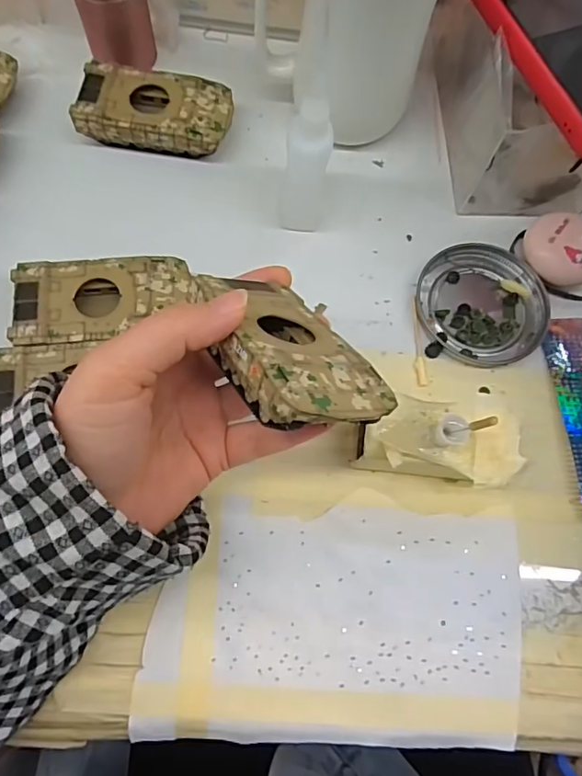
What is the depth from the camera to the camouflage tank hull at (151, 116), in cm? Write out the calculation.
Edges: (76, 99), (232, 122)
Real span across the view ≈ 10.3 cm
Span in the image = √((232 − 76)² + (122 − 99)²) = 158 px
Focal length ≈ 520 px
Distance from the camera = focal length × real span ÷ span in the image = 520 × 10.3 ÷ 158 = 33.9 cm
